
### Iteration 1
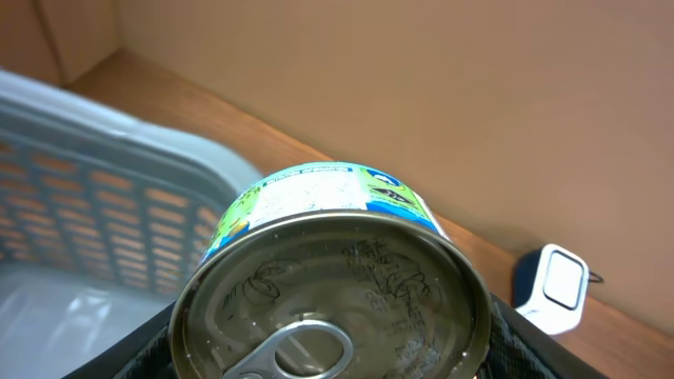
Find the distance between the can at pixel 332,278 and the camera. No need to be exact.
~75 millimeters
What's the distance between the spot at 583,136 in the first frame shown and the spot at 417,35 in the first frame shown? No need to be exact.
~256 millimeters

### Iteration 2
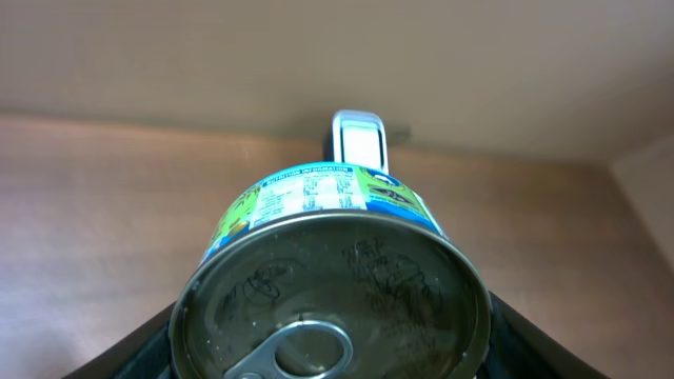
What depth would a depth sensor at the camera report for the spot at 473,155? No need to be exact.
~709 millimeters
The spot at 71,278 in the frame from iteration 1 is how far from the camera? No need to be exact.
~351 millimeters
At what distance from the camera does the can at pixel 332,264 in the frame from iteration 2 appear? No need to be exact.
~74 millimeters
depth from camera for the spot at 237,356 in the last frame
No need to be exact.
~78 millimeters
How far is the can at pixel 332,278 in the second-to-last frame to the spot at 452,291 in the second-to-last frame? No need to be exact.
~27 millimeters
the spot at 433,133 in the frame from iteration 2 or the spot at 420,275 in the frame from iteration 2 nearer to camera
The spot at 420,275 in the frame from iteration 2
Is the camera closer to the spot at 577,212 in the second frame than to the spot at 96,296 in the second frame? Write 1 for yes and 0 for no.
0
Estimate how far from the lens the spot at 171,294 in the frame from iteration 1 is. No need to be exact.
~360 millimeters
